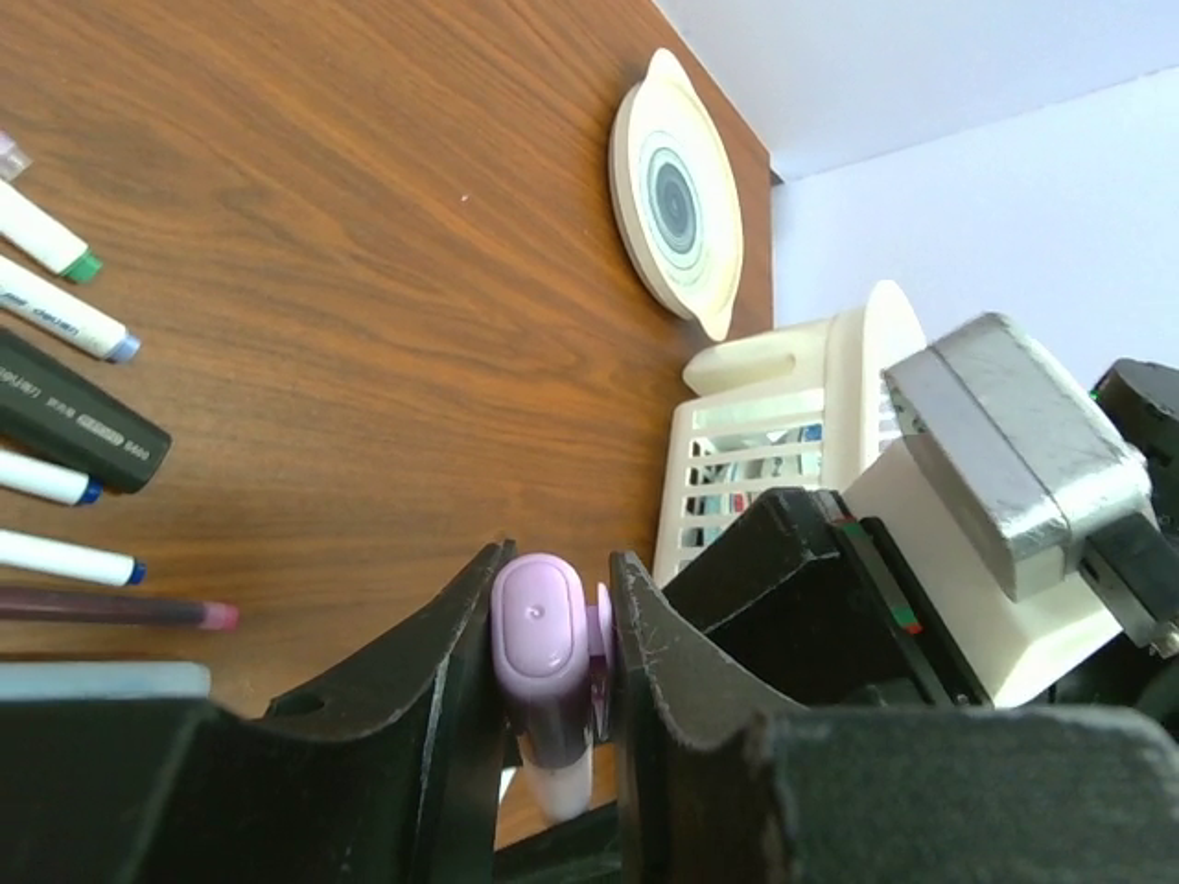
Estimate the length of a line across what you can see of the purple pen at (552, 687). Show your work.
Real size ~ 1.4 cm
Edges: (501, 690), (590, 685)
Size in the image = sqrt((590 - 501)**2 + (690 - 685)**2) = 89 px
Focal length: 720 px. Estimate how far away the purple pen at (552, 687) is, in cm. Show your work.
Distance = focal length * real size / size in the image = 720 * 1.4 / 89 = 11.3 cm
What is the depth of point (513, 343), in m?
0.410
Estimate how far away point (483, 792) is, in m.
0.104
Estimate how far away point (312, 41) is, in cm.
31.5
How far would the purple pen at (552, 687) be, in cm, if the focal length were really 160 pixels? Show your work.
Distance = focal length * real size / size in the image = 160 * 1.4 / 89 = 2.5 cm
